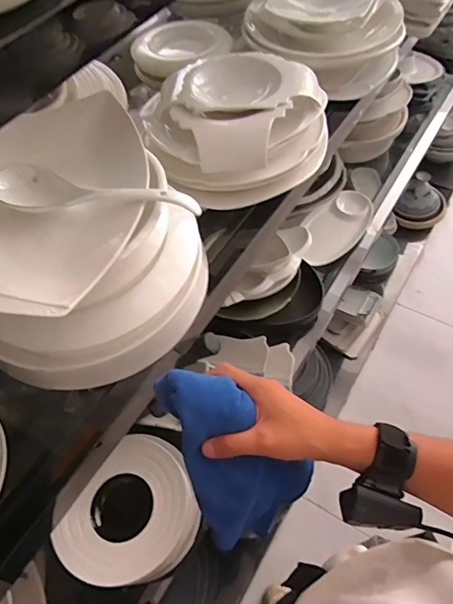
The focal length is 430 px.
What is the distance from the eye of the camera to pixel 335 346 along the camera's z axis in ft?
4.73

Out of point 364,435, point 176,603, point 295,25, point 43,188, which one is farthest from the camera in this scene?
point 176,603

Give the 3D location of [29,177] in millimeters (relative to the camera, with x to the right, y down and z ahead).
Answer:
(-220, -139, 484)

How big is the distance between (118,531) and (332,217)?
84.2cm

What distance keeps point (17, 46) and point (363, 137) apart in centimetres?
121.9

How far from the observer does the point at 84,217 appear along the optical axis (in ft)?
1.52

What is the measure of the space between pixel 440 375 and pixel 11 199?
1604 millimetres

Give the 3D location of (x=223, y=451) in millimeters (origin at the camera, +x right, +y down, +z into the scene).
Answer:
(-3, 138, 400)

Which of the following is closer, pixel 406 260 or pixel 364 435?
pixel 364 435

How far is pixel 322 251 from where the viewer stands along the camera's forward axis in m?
1.10

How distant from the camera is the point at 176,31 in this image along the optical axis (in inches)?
34.32

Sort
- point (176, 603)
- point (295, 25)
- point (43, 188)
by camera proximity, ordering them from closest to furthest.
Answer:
point (43, 188) → point (295, 25) → point (176, 603)

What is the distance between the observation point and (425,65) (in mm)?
1420

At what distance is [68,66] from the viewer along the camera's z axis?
5.227 ft

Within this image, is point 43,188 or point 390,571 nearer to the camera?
point 390,571

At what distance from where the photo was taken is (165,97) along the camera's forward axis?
2.307 feet

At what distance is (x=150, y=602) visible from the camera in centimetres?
109.8

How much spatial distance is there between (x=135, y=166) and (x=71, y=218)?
103 mm

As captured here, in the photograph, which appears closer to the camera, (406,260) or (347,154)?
(347,154)

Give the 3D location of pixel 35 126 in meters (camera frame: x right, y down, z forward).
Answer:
(-0.242, -0.222, 0.550)

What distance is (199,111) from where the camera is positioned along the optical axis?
2.139 ft

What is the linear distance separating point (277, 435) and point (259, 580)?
4.566 feet

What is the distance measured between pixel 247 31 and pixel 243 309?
54.2cm
